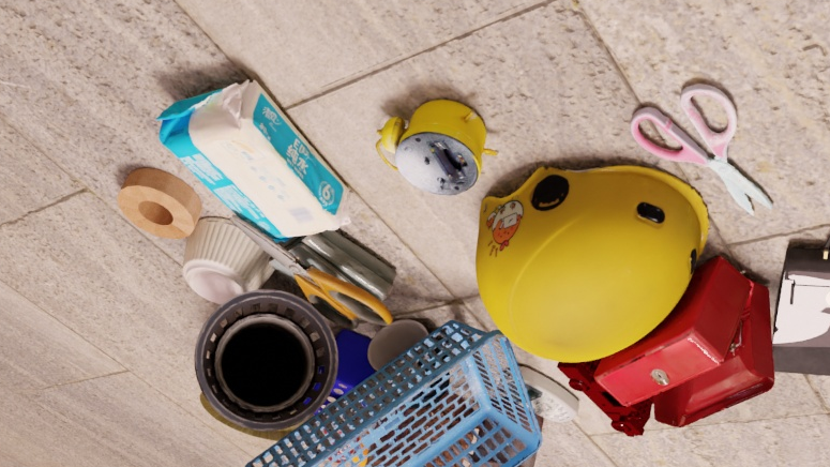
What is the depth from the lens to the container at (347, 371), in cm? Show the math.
Edges: (343, 328), (331, 403)
Real size across the line of sight ≈ 10.4 cm
Size in the image = √((343 − 331)² + (403 − 328)²) = 76 px
Focal length ≈ 980 px
Distance from the camera = focal length × real size / size in the image = 980 × 10.4 / 76 = 134.1 cm
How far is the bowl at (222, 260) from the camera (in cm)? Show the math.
Edges: (195, 227), (260, 287)
Real size across the line of sight ≈ 10.9 cm
Size in the image = √((260 − 195)² + (287 − 227)²) = 88 px
Distance from the camera = focal length × real size / size in the image = 980 × 10.9 / 88 = 121.4 cm
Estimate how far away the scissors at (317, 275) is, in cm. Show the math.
Edges: (233, 215), (391, 320)
Real size across the line of sight ≈ 21.4 cm
Size in the image = √((391 − 233)² + (320 − 215)²) = 190 px
Distance from the camera = focal length × real size / size in the image = 980 × 21.4 / 190 = 110.4 cm
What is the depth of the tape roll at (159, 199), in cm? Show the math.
Edges: (122, 186), (198, 221)
Real size across the line of sight ≈ 9.8 cm
Size in the image = √((198 − 122)² + (221 − 186)²) = 84 px
Distance from the camera = focal length × real size / size in the image = 980 × 9.8 / 84 = 114.3 cm
